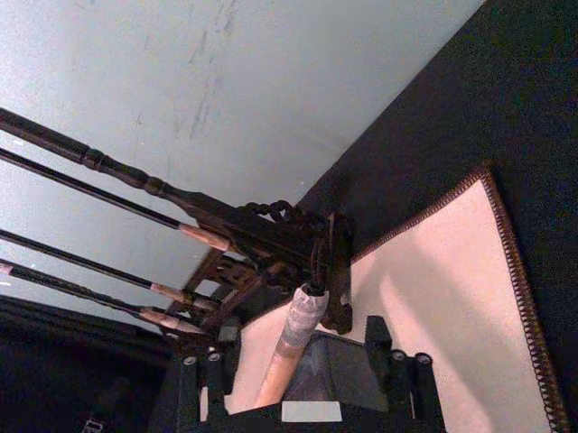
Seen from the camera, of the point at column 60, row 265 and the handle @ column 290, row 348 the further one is the point at column 60, row 265.
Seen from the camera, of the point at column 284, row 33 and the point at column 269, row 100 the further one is the point at column 269, row 100.
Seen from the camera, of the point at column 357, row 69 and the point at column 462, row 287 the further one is the point at column 357, row 69.
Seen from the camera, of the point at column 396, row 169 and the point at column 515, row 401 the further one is the point at column 396, row 169.
